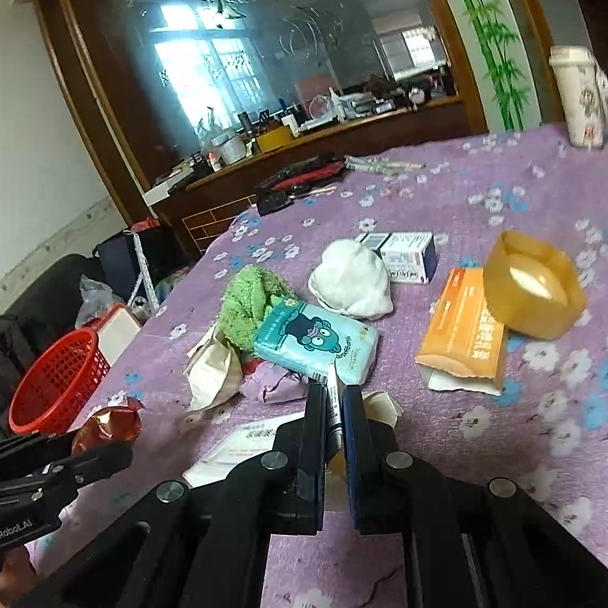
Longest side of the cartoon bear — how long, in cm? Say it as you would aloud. four centimetres
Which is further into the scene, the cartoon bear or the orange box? the cartoon bear
